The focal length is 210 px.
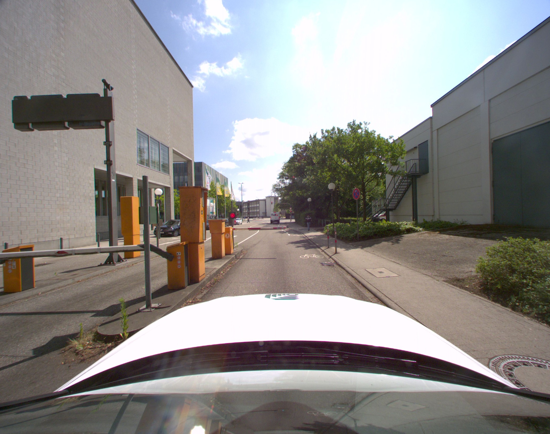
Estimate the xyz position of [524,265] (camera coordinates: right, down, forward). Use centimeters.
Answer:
(397, 79, 332)

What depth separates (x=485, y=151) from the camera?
34.5 ft

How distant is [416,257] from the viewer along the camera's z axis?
6.25 m

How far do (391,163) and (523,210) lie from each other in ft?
19.7

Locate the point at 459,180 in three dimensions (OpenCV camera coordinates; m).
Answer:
(10.74, -2.05, 12.25)

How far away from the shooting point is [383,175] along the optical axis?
39.4 feet

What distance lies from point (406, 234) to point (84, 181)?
18356 millimetres

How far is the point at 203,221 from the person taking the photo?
4.78m

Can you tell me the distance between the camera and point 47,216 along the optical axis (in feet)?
33.6

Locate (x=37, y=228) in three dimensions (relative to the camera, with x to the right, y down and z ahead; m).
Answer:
(-11.54, 0.58, 9.85)

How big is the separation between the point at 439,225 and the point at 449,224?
0.45 metres

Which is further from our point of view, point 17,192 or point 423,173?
point 423,173

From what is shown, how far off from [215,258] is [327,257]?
13.2 feet

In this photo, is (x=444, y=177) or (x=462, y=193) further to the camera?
(x=444, y=177)

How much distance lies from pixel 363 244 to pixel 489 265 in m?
6.02

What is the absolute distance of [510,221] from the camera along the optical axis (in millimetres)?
9542

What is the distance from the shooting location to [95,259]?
338 inches

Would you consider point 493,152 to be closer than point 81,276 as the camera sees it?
No

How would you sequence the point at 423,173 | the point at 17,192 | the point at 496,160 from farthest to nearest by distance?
the point at 423,173 → the point at 496,160 → the point at 17,192

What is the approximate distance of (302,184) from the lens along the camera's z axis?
33.2 metres

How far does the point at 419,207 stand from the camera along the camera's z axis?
615 inches

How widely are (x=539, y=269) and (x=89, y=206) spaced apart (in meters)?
18.2

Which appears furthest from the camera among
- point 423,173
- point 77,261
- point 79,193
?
point 423,173
